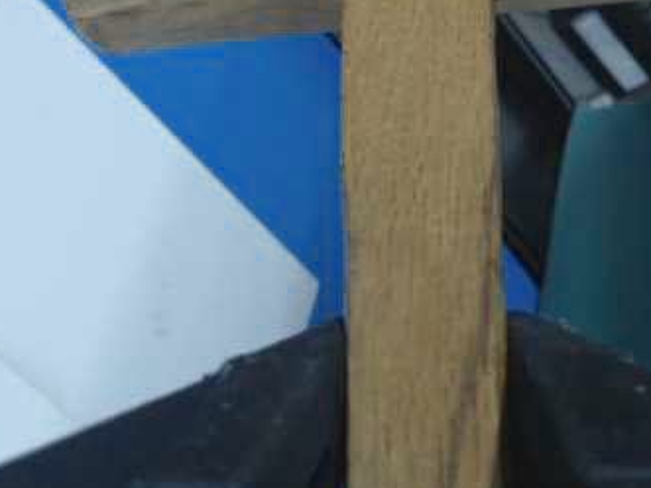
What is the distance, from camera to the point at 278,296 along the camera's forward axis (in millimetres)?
485

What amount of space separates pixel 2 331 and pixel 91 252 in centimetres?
4.9

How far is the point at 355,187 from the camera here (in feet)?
0.493

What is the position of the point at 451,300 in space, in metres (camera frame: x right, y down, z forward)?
(0.014, 0.006, 0.143)

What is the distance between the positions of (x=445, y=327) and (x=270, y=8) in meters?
0.049

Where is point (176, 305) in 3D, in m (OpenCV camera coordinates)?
(-0.050, 0.021, 0.439)

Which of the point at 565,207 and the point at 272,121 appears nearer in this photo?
the point at 272,121

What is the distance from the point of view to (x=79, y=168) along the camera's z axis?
0.433 metres

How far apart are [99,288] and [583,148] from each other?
37.4 centimetres

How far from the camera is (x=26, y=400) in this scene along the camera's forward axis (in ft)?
1.202

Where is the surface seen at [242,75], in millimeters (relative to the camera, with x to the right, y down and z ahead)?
(-33, -69, 529)

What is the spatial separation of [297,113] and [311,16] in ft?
1.280

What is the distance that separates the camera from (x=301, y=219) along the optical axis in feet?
1.718

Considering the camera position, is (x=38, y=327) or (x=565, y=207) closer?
(x=38, y=327)

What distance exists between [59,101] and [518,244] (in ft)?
0.982

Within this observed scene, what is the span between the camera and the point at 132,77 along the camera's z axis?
18.77 inches

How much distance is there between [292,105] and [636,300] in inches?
7.27

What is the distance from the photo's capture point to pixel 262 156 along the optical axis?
0.519 metres

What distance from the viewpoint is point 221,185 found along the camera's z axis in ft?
1.600

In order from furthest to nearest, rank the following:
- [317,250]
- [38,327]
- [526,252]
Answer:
[526,252], [317,250], [38,327]

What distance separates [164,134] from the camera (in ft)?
1.556

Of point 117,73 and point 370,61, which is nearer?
point 370,61

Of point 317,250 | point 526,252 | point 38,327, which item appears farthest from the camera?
point 526,252
